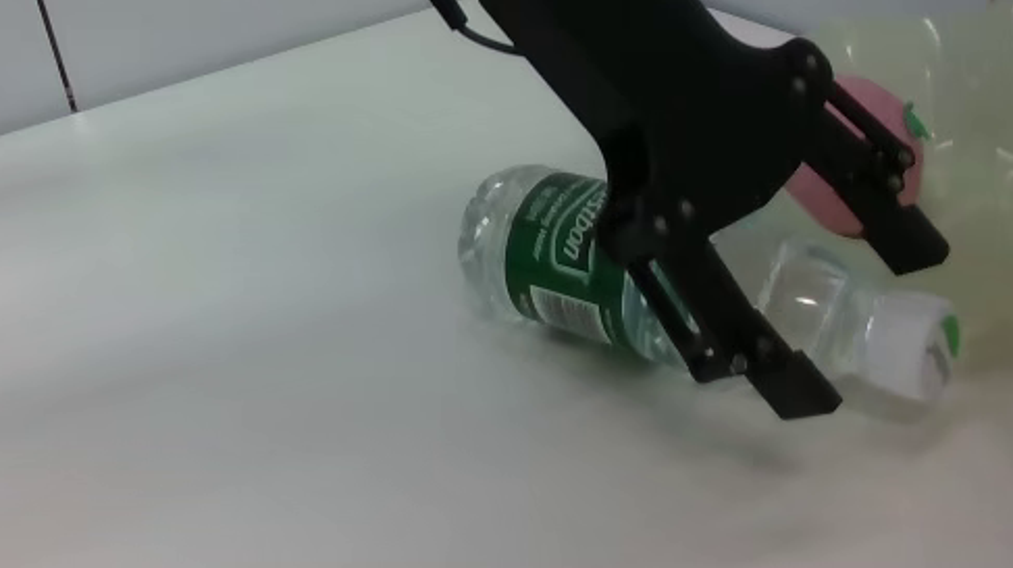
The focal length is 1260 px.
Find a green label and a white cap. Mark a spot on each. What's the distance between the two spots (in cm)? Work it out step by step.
Green label: pixel (564, 284), depth: about 45.6 cm
White cap: pixel (910, 358), depth: about 38.4 cm
Gap in the image plane: about 9.3 cm
Depth gap = 45.6 - 38.4 = 7.2 cm
Total distance = sqrt(gap in the image plane^2 + depth gap^2) = sqrt(9.3^2 + 7.2^2) = 11.8 cm
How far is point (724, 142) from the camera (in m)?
0.356
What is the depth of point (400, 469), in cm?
43.9
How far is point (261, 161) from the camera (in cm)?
72.8
